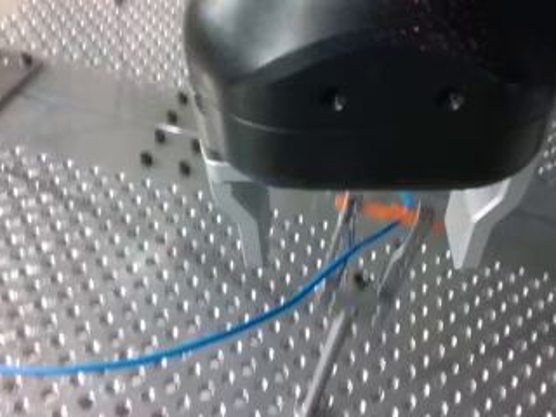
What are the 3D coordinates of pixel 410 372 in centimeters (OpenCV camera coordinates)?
(8.5, 10.5, 33.1)

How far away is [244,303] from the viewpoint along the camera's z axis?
1.144 ft

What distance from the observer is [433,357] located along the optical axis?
338 millimetres

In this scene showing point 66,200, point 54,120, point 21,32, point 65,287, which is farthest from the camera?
point 21,32

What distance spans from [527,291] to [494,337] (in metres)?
0.058

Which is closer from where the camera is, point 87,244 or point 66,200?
point 87,244

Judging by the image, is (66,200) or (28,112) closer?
(66,200)

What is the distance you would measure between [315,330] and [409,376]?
6.6 centimetres

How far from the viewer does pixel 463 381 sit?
329 mm

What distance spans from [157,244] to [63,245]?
0.194 feet

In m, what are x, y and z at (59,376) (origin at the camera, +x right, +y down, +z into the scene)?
(-0.119, 0.092, 0.300)

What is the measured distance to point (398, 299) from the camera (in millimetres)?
368

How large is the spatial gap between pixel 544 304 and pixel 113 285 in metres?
0.307

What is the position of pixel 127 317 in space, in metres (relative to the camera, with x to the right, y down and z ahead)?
(-0.092, 0.067, 0.332)

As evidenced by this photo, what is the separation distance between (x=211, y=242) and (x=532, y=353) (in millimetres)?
237

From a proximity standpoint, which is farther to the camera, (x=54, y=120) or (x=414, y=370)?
(x=54, y=120)

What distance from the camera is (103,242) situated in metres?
0.369

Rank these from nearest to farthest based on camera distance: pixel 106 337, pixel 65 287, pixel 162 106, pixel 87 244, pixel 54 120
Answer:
1. pixel 106 337
2. pixel 65 287
3. pixel 87 244
4. pixel 54 120
5. pixel 162 106

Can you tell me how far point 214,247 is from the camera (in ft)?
1.243

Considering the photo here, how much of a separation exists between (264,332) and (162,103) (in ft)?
0.825

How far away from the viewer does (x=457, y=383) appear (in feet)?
1.072

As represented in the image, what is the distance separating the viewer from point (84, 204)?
392mm

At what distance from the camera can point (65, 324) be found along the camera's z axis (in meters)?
0.323
